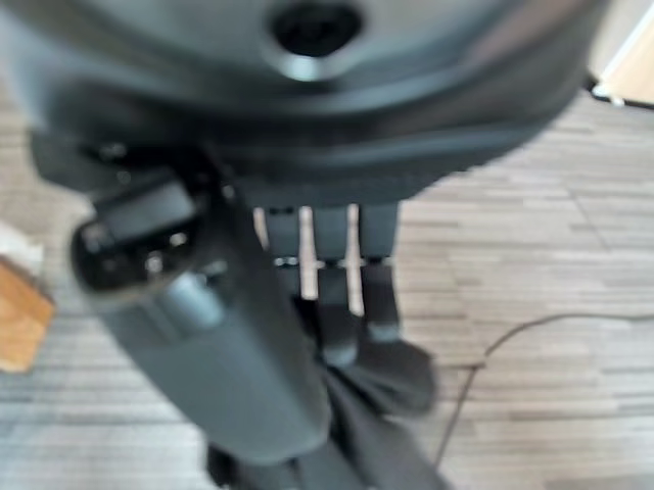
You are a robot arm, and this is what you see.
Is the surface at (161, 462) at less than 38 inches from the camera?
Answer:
Yes
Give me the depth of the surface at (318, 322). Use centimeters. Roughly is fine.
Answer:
11 centimeters
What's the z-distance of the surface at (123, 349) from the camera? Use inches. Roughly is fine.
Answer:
2 inches
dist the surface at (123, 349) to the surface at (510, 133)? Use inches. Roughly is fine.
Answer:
3 inches
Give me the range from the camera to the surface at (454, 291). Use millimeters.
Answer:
801 millimeters
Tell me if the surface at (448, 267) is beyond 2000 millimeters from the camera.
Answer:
No
